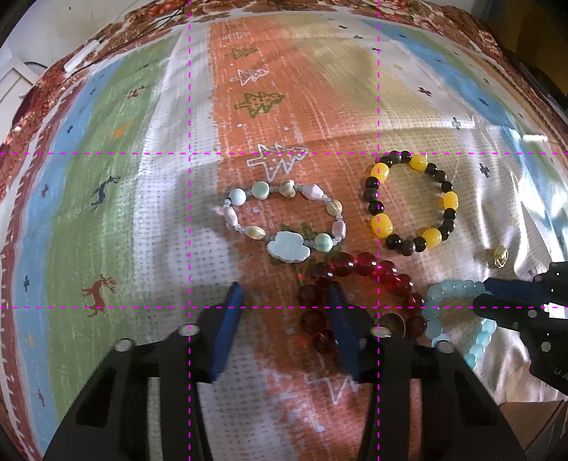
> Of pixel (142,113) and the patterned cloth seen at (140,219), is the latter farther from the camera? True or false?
false
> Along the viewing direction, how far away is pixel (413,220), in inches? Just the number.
5.2
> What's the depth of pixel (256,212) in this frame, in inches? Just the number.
5.3
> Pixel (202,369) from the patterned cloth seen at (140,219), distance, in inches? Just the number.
4.5
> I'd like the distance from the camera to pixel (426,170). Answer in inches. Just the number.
5.8
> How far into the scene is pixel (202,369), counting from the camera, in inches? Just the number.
2.3
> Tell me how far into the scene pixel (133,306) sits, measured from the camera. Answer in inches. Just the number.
4.3
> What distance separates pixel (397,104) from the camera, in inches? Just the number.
6.9
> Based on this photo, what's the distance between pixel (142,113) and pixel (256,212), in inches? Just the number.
7.1
